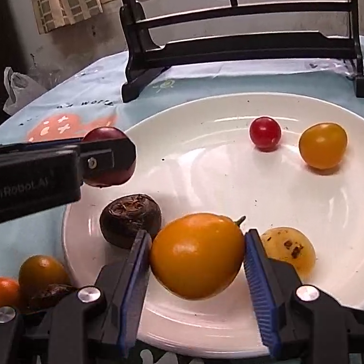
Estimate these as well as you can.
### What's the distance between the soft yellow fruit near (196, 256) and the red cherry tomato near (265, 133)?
17.2 centimetres

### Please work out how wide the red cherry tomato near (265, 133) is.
2.9 centimetres

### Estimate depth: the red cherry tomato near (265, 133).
25.5 centimetres

